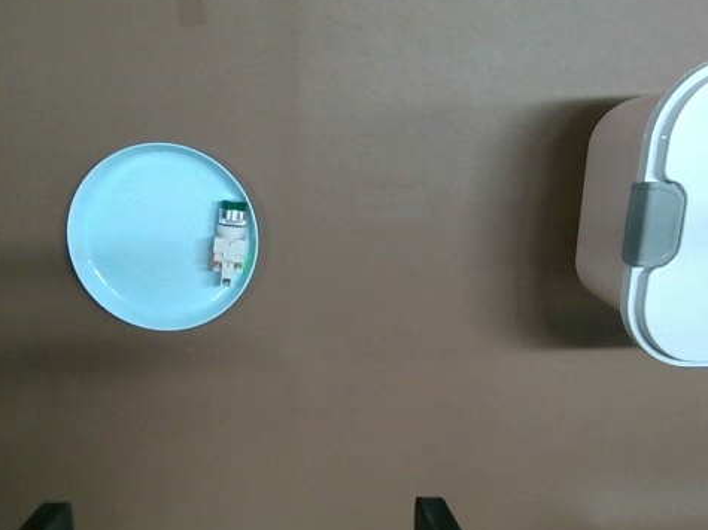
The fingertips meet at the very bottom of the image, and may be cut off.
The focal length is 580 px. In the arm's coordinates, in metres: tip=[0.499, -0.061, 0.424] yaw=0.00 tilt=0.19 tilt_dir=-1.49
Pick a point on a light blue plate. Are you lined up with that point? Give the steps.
Light blue plate: at (145, 210)
Going straight down, the gripper lands at: (265, 237)
Gap right in the picture ≈ -0.117 m
Gap up in the picture ≈ 0.031 m
Picture right, in the arm's axes = (cos(yaw), sin(yaw)) = (cos(0.00), sin(0.00)) = (1.000, 0.000)
Picture up, in the arm's axes = (-sin(yaw), cos(yaw)) = (0.000, 1.000)
Move = gap right × picture right + gap up × picture up = -0.117 × (1.000, 0.000) + 0.031 × (0.000, 1.000) = (-0.117, 0.031) m
Goal = tip + move = (0.499, -0.061) + (-0.117, 0.031) = (0.382, -0.030) m
Distance to move = √((-0.117)² + 0.031²) = 0.121 m
Lined up (within 0.02 m)? 0.121 ≥ 0.02, so no
